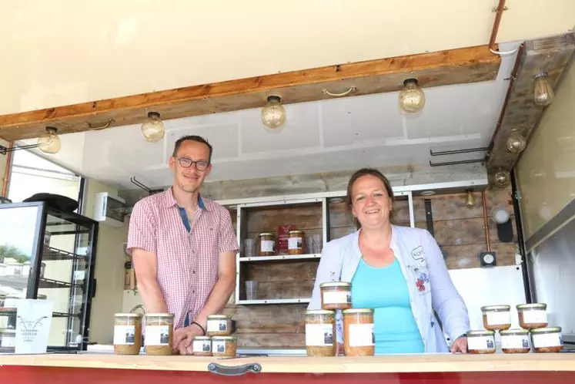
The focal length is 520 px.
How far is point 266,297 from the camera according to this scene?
13.6ft

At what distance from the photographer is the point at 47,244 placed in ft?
11.6

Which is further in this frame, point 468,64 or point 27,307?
point 468,64

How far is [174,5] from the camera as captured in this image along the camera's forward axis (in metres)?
2.03

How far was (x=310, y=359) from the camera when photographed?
3.79 ft

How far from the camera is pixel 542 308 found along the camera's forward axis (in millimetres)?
1346

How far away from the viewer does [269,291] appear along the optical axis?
13.6 ft

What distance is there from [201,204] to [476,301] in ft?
8.47

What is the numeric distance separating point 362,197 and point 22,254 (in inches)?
98.6

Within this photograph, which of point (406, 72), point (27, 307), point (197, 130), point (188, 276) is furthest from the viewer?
point (197, 130)

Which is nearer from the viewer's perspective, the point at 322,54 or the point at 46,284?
the point at 322,54

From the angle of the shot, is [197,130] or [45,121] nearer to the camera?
[45,121]

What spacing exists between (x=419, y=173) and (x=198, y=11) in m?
2.50

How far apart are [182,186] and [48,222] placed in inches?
77.0

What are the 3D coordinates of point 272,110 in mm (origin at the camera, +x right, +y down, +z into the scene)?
(-78, -410, 2604)

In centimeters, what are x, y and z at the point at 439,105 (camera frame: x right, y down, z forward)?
(90, -51, 306)

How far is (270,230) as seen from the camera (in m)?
4.24

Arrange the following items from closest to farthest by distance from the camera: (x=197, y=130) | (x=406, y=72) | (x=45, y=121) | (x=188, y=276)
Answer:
1. (x=188, y=276)
2. (x=406, y=72)
3. (x=45, y=121)
4. (x=197, y=130)

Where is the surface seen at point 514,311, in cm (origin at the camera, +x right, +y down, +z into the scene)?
(153, 81, 348)

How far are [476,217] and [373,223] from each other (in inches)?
94.4

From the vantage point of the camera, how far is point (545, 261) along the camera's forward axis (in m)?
3.35

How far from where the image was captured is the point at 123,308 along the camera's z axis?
178 inches

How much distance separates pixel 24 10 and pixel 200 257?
1198mm
